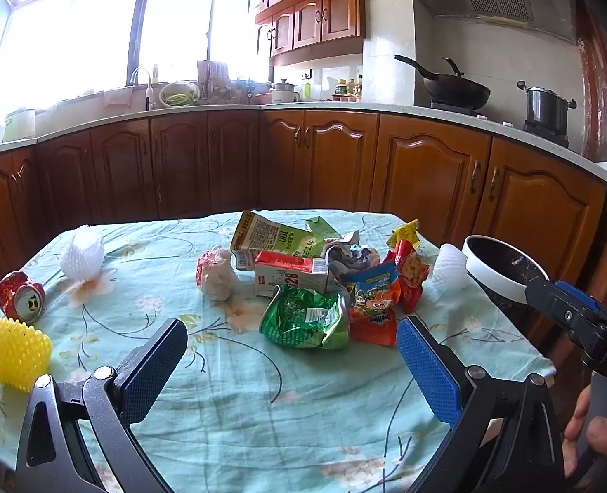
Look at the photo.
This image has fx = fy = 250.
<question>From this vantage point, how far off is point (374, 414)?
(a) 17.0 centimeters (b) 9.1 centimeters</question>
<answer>(a) 17.0 centimeters</answer>
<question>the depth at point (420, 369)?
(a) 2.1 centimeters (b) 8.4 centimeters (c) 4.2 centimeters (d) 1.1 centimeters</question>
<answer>(b) 8.4 centimeters</answer>
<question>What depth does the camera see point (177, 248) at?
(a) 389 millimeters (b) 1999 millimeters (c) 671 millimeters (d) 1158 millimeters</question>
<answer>(a) 389 millimeters</answer>
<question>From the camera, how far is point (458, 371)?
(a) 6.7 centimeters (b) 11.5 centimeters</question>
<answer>(a) 6.7 centimeters</answer>
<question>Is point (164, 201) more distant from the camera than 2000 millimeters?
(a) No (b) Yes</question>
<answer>(a) No</answer>
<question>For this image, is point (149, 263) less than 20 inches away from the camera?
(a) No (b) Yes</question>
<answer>(b) Yes</answer>
